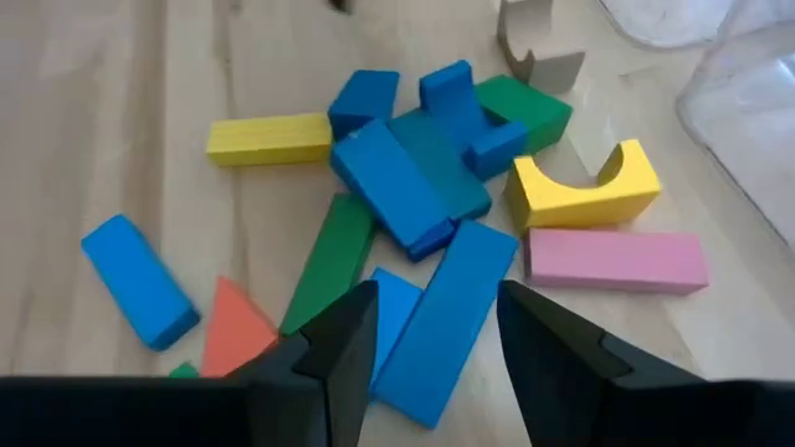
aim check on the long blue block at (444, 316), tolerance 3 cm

No

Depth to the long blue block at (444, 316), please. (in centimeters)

~18.0 cm

